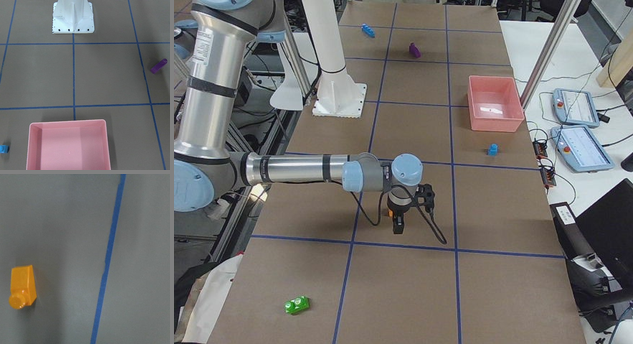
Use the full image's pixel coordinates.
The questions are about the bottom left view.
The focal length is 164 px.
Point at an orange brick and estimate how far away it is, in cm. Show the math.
Location: (22, 290)
Edges: (19, 267), (24, 307)
Size in the image = √((24 − 19)² + (307 − 267)²) = 40 px
Physical size ≈ 6.7 cm
Depth = focal length × physical size ÷ size in the image = 164 × 6.7 ÷ 40 = 27.5 cm
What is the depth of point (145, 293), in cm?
29.8
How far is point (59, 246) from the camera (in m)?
0.293
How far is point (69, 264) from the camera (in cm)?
29.6
